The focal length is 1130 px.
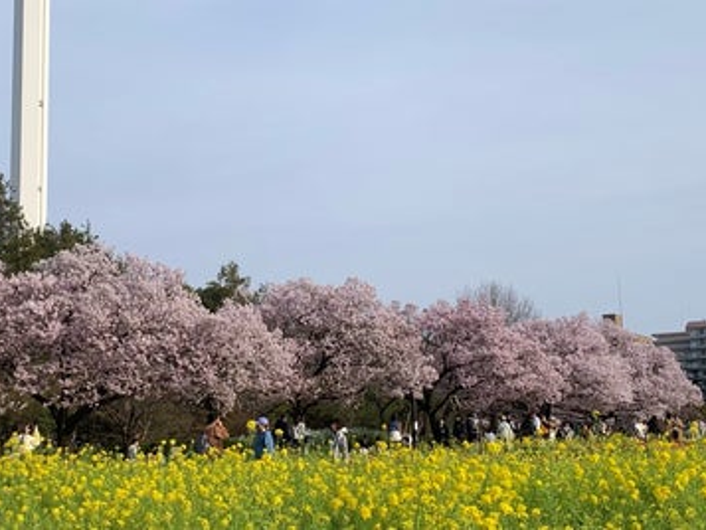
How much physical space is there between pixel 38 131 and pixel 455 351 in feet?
96.6

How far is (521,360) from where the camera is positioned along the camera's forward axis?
47.3 meters

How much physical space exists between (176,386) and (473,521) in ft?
74.6

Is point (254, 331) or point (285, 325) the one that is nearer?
point (254, 331)

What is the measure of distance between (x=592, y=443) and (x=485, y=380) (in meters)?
27.5

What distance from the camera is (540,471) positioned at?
1114cm

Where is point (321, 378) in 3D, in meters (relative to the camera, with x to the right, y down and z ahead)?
(-1.04, 3.73, 36.97)

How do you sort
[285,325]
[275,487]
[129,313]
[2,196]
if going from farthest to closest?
[2,196] > [285,325] > [129,313] > [275,487]

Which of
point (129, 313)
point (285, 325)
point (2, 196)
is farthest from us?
point (2, 196)

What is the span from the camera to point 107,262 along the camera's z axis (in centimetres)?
3039

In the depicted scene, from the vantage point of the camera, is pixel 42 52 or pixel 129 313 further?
pixel 42 52

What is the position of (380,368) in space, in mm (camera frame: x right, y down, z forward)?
(911, 3450, 37517)

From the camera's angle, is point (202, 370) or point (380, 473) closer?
point (380, 473)

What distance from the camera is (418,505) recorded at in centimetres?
805

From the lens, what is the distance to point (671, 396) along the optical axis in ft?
224

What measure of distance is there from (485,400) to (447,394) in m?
1.56

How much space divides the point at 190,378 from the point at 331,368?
8361 mm

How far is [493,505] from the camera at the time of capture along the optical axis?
349 inches

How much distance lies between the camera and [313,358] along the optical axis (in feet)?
122

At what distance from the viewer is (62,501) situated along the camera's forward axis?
10480 mm

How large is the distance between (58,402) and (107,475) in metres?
17.4

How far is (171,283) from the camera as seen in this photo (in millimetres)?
31713

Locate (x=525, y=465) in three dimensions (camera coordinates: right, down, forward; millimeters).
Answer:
(1707, 1997, 11317)
